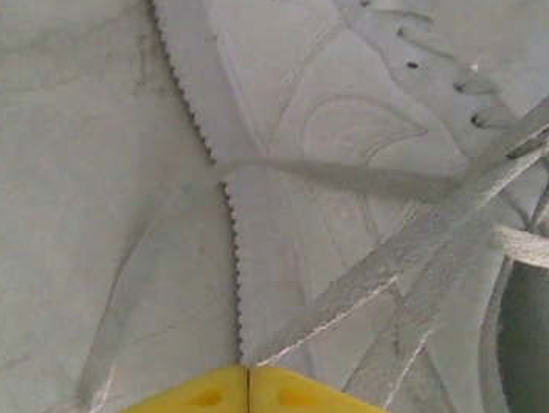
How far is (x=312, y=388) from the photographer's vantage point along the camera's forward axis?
0.273 feet

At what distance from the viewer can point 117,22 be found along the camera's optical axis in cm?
21.6

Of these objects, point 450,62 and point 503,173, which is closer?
point 503,173

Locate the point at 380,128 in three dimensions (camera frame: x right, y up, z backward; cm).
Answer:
(3.1, 2.3, -17.9)

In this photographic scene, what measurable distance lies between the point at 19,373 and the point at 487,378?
0.128m

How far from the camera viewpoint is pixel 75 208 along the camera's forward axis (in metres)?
0.192

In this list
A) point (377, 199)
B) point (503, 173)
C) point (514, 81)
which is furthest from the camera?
point (514, 81)

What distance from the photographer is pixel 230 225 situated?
9.23 inches

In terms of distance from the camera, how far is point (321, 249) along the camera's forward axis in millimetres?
193

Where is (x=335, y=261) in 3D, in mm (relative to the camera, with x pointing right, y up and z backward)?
(19, -17, -190)

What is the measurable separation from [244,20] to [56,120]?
70 mm

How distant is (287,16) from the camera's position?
19.3 cm

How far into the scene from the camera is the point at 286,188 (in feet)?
0.654

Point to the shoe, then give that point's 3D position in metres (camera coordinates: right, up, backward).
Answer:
(301, 30), at (0.009, 0.056, -0.191)

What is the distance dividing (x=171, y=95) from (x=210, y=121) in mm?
20

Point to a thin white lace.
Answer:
(441, 225)

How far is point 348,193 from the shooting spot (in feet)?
0.605

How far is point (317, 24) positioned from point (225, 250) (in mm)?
90

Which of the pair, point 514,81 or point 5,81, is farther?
point 514,81
